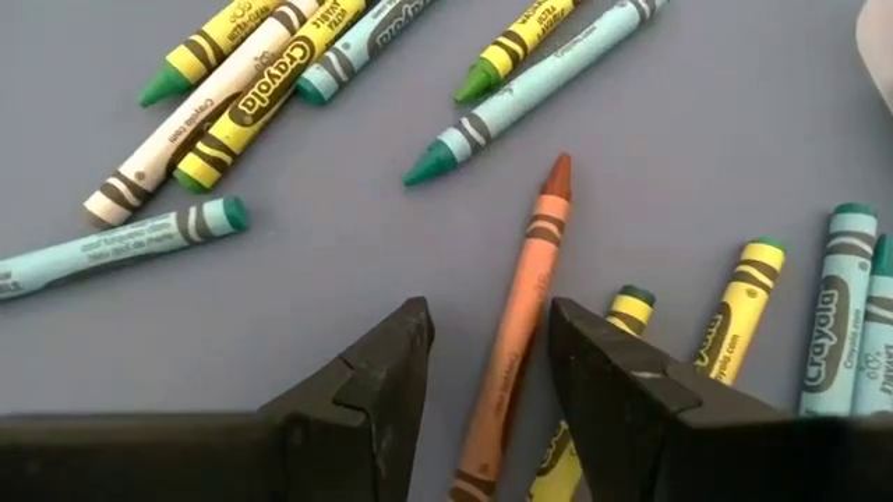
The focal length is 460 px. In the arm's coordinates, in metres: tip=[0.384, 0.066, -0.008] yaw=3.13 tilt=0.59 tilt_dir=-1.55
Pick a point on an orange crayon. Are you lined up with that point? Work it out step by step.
Orange crayon: pixel (523, 328)
Going straight down, the gripper lands at: (490, 325)
Error right in the image ≈ 0.007 m
Error up in the image ≈ -0.001 m
Image right, in the arm's axes = (cos(yaw), sin(yaw)) = (cos(3.13), sin(3.13)) = (-1.000, 0.012)
Image up, in the arm's axes = (-sin(yaw), cos(yaw)) = (-0.012, -1.000)
Move = error right * image right + error up * image up = 0.007 * (-1.000, 0.012) + (-0.001) * (-0.012, -1.000) = (-0.007, 0.001) m
Goal = tip + move = (0.384, 0.066) + (-0.007, 0.001) = (0.377, 0.067) m
Length of the move = sqrt((-0.007)^2 + 0.001^2) = 0.007 m
Lined up (within 0.02 m)? 0.007 < 0.02, so yes
